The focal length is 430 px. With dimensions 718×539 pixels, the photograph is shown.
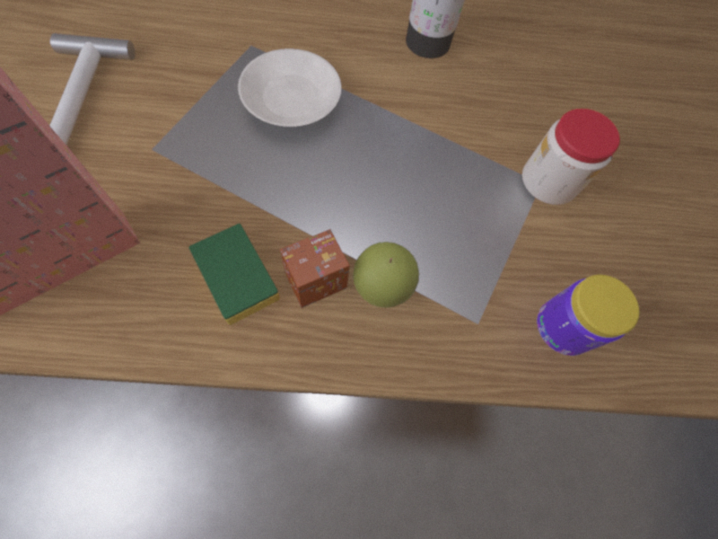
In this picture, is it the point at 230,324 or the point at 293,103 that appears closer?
the point at 230,324

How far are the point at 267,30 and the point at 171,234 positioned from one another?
388mm

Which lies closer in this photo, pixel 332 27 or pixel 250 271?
pixel 250 271

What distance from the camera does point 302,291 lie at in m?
0.483

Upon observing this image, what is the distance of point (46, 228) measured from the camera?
1.451ft

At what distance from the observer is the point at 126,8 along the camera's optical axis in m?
0.709

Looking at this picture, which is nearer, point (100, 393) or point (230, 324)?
point (230, 324)

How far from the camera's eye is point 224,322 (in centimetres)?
51.9

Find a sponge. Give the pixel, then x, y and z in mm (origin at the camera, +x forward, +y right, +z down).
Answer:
[234, 273], at (512, -146, 5)

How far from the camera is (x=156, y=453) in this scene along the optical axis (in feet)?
3.932

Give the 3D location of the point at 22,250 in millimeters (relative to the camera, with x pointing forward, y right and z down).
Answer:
(446, -345, -20)

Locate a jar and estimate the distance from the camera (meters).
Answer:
(571, 155), 0.530 meters

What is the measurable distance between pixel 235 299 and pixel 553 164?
428 millimetres

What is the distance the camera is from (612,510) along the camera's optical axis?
1223 millimetres

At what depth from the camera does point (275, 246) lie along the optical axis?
56.2cm

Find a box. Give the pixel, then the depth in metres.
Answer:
(315, 268), 0.475 metres

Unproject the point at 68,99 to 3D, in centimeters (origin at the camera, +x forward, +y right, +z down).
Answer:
(60.0, -40.1, -23.5)

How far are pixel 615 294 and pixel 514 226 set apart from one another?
0.170m

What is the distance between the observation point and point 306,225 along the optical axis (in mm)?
577

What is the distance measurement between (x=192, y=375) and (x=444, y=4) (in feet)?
1.991
